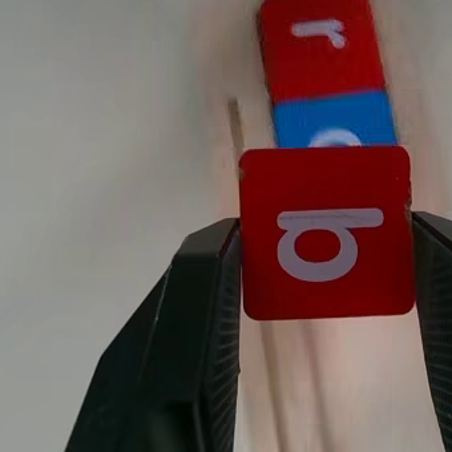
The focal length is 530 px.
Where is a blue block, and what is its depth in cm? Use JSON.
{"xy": [340, 120], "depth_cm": 15.1}
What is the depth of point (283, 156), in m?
0.100
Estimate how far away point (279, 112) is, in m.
0.154
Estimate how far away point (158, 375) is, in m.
0.061
